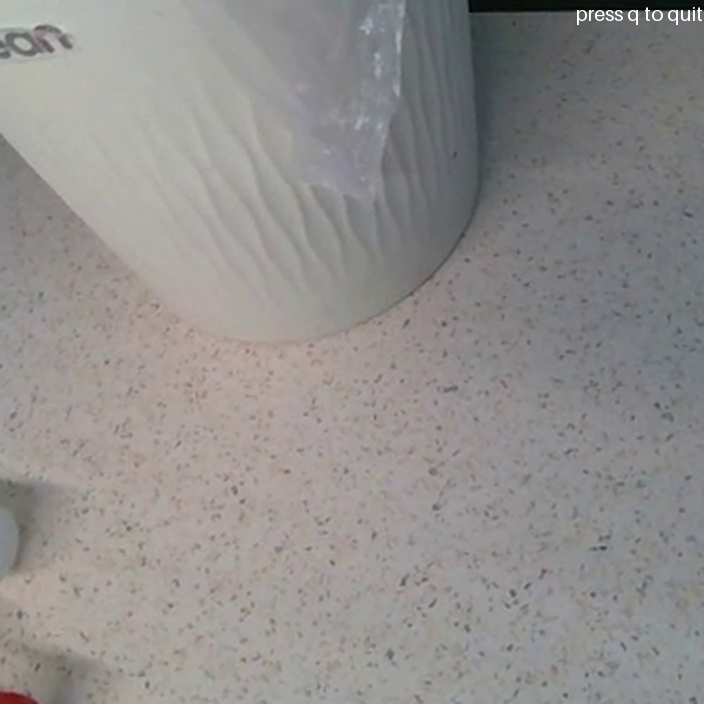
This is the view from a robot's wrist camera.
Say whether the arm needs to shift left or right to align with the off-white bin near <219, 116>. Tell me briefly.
Easy: left.
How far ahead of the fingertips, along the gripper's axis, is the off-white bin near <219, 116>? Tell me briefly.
Roughly 22.2 cm.
